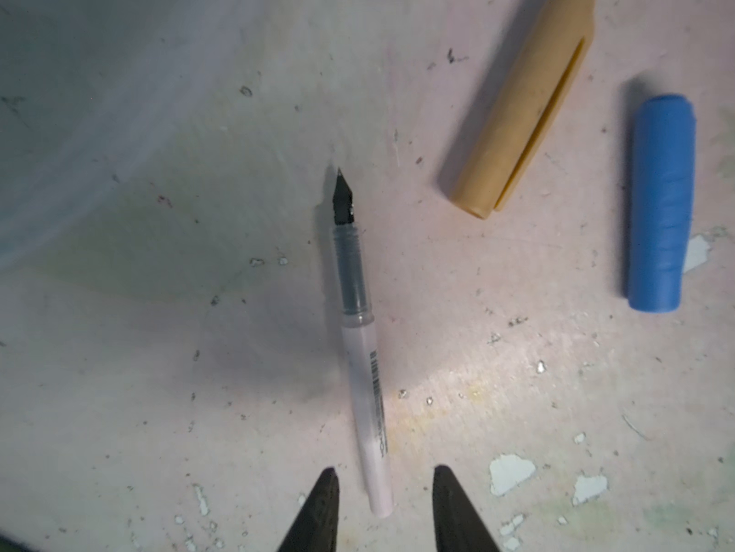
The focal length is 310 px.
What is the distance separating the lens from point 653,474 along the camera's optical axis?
116 millimetres

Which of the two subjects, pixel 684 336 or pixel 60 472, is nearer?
pixel 684 336

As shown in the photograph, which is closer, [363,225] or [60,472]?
[363,225]

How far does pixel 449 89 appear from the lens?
0.095 meters

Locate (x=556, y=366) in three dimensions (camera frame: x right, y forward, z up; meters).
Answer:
(0.072, 0.110, -0.032)

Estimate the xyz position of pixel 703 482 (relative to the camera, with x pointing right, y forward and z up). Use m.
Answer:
(0.142, 0.116, -0.081)

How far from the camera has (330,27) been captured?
0.310 feet

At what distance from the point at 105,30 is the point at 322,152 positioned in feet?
0.222

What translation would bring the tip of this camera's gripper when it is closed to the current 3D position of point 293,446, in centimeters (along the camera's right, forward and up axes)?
(-3.5, 3.6, -0.8)

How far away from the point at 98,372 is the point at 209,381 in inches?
1.70

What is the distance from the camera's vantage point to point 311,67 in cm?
9.7

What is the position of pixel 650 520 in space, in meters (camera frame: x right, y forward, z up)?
(0.126, 0.121, -0.100)

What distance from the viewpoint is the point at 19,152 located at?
0.108 meters

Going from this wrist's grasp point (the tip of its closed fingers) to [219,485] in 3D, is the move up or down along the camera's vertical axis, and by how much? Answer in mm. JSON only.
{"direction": "down", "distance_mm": 27}

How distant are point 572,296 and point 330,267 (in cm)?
8.6

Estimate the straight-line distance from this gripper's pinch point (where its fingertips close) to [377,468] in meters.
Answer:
0.031

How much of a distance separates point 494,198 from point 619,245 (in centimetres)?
4.8

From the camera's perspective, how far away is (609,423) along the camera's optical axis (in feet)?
0.372

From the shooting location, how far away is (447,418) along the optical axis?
11.8 cm

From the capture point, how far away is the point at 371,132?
99mm

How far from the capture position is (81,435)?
13.1 centimetres

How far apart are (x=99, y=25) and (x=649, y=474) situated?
0.243 metres

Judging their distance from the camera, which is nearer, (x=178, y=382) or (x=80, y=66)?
(x=80, y=66)

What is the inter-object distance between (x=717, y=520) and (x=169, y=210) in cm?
25.1

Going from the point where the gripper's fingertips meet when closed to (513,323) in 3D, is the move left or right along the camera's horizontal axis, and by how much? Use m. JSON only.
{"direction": "right", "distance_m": 0.049}
